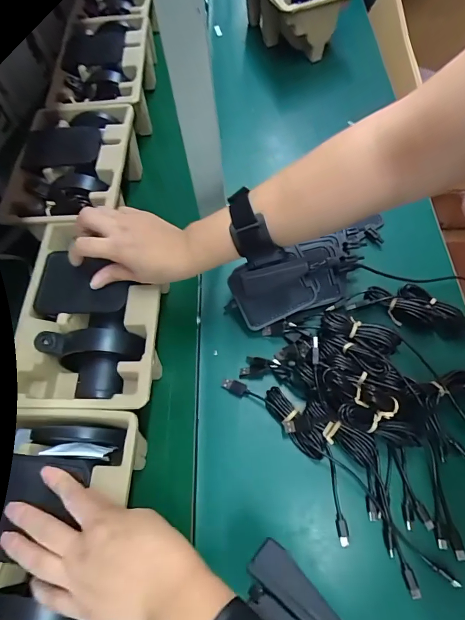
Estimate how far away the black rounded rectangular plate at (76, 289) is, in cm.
40.2
